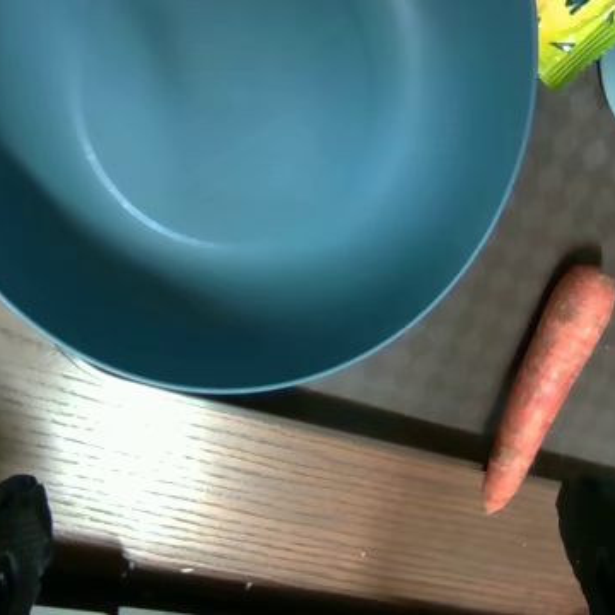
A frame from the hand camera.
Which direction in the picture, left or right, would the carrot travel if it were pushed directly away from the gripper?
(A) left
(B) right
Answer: (B) right
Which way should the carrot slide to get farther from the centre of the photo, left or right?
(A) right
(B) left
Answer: (A) right
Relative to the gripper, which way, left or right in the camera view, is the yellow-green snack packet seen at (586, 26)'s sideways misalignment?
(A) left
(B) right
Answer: (B) right
